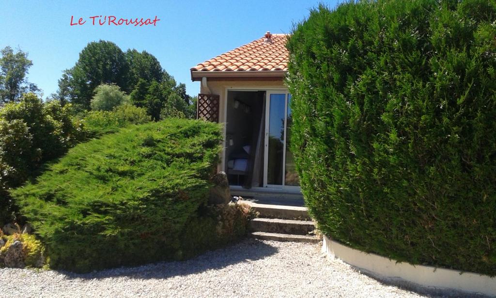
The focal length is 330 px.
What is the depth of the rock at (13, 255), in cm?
419.1
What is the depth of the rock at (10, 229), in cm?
475.8
